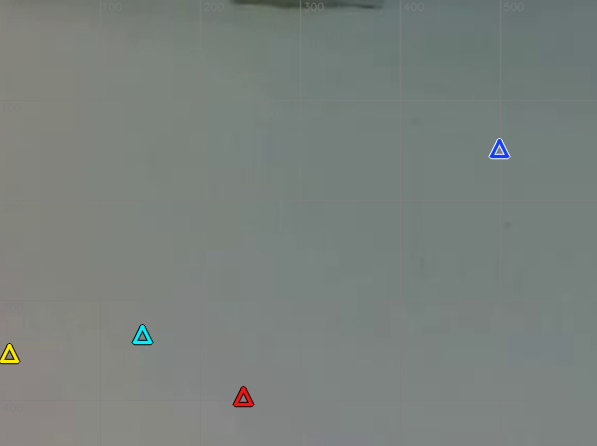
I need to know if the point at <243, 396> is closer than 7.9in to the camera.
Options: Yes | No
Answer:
No
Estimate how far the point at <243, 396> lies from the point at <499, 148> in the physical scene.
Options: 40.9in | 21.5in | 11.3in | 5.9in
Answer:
5.9in
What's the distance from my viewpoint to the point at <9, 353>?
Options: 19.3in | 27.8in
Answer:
19.3in
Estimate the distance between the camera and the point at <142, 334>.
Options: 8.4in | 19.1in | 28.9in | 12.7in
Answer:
19.1in
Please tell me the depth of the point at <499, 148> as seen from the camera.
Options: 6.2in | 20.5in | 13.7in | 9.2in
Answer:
20.5in
